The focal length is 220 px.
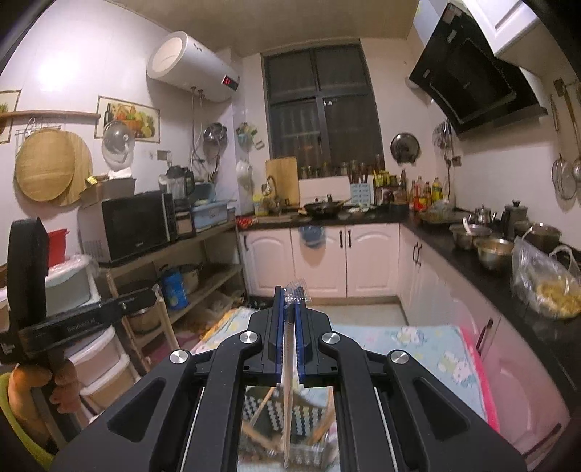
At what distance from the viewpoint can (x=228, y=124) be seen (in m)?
1.853

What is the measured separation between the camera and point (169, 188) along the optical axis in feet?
3.852

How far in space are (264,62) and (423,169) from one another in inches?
82.09

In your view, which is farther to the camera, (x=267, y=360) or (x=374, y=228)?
(x=374, y=228)

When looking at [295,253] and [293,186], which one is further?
[293,186]

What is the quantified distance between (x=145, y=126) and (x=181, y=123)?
39.3 cm

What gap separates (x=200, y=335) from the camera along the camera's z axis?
121.9cm

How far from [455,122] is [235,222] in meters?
1.800

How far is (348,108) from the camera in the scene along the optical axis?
1933mm

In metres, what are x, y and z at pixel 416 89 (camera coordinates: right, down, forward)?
(1.274, -1.495, 1.575)

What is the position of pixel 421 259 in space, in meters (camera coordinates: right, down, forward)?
(0.706, 0.111, 1.033)

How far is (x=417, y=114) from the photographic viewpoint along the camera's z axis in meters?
1.647

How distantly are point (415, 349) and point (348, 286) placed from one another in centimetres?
123.0

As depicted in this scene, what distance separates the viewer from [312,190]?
211.9cm

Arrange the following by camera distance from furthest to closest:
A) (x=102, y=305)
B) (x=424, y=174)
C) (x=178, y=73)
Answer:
(x=424, y=174)
(x=178, y=73)
(x=102, y=305)

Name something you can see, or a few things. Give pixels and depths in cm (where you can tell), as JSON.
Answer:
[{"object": "wire basket", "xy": [309, 454]}, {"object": "microwave", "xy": [134, 225], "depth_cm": 84.4}]

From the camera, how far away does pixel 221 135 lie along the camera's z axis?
1.788 m

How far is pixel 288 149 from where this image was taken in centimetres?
223.5
